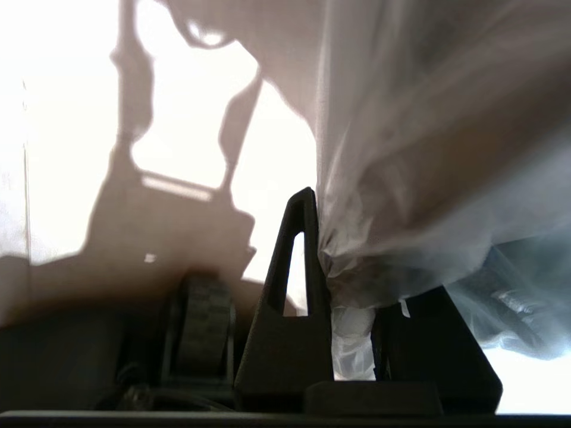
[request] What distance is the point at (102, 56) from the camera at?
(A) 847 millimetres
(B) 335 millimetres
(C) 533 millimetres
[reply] (B)
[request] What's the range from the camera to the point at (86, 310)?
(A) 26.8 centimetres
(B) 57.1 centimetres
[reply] (B)
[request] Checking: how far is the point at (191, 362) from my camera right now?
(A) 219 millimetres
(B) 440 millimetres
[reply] (B)
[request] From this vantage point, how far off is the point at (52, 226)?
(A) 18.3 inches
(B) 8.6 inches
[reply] (A)
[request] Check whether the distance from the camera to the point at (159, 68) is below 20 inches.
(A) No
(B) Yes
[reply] (B)
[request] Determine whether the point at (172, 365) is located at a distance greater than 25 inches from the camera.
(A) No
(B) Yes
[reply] (A)
